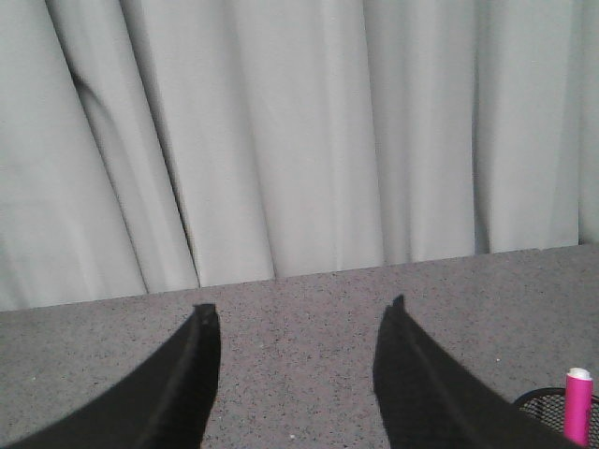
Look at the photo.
Input: If you stretched a string from pixel (44, 195) straight to pixel (392, 99), how long would it be?
A: 0.12 m
B: 0.24 m
C: 0.46 m
Output: C
Input: need distance pixel (91, 368) to pixel (560, 97)
A: 0.64 m
B: 0.33 m
Output: A
Input: Where along the depth axis is pixel (91, 368), counting from the camera?
A: 0.18 m
B: 0.11 m
C: 0.52 m
D: 0.31 m
Output: C
Input: What's the distance to pixel (133, 359) from the camera position?
A: 0.12 m
B: 0.06 m
C: 0.25 m
D: 0.53 m
Output: D
Input: What's the distance from my viewpoint to pixel (392, 99)?
A: 0.59 m
B: 0.14 m
C: 1.22 m
D: 0.29 m
Output: A
Input: Is the gap between the camera and pixel (315, 63) smaller than 0.9 m?
A: Yes
B: No
Output: A
Input: what's the real distance pixel (133, 359) to pixel (315, 63)
A: 0.41 m
B: 0.13 m
C: 0.23 m
Output: A
